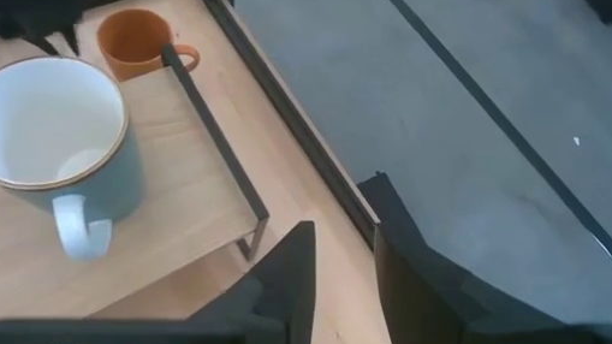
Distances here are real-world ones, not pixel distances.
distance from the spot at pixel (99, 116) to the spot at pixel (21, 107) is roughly 4.6 centimetres
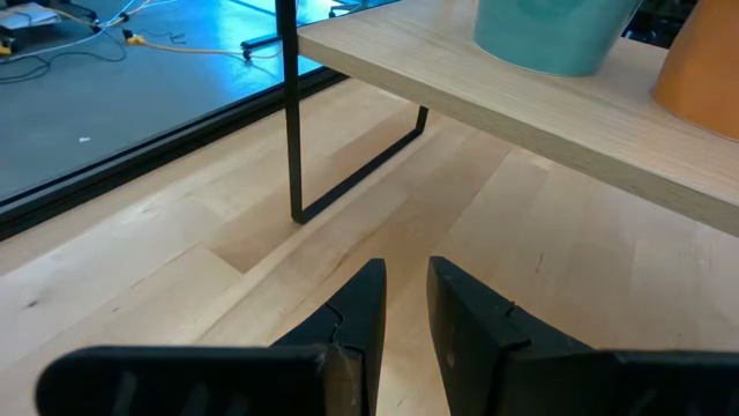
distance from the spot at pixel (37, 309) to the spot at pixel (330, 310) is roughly 24.7 centimetres
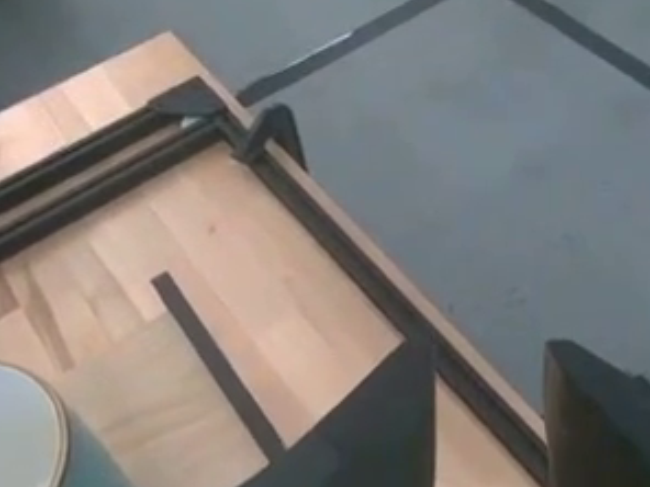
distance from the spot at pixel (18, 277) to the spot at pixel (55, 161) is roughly 12.0 centimetres
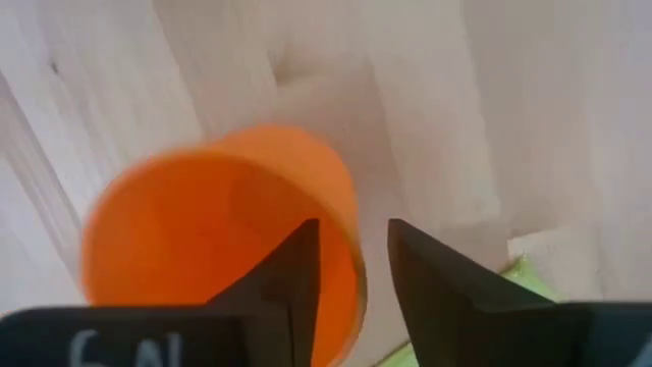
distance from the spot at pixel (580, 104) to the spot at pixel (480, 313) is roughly 15.3 centimetres
